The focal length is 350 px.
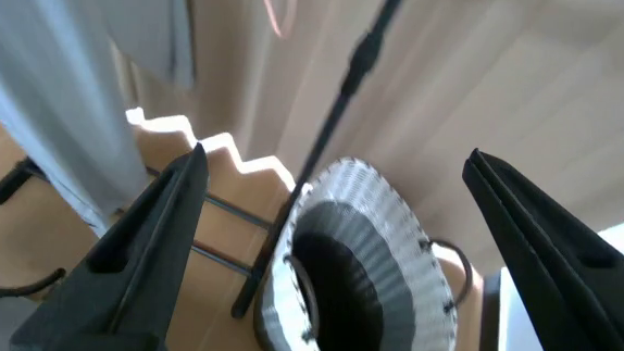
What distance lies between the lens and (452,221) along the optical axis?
1.117 m

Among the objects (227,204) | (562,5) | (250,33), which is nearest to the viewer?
(562,5)

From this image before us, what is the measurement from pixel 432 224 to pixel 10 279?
1193mm

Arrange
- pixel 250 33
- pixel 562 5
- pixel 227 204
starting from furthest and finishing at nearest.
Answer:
pixel 227 204, pixel 250 33, pixel 562 5

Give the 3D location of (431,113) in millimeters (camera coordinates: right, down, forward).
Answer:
(270, -140, 794)

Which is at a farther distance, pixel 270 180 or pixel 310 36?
pixel 270 180

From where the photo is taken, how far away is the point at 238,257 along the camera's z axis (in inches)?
38.28

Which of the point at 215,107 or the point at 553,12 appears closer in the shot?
the point at 553,12

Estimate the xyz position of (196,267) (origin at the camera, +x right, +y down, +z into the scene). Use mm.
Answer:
(-309, 249, 941)

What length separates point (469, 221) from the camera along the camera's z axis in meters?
1.089

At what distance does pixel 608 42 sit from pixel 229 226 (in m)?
0.914

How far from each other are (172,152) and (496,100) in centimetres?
86.2

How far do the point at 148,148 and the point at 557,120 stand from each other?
1032 mm

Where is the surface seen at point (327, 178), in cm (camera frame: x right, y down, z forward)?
(3.5, 0.8, 75.7)

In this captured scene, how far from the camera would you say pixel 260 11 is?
69.1cm

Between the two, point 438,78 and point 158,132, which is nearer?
point 438,78

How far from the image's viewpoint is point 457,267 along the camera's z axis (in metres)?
1.205

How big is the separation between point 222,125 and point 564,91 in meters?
0.834

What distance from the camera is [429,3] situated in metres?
0.593

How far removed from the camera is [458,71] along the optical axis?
68.6cm

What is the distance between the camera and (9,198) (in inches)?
35.35

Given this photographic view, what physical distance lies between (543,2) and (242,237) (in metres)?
0.846

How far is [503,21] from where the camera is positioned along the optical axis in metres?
0.586
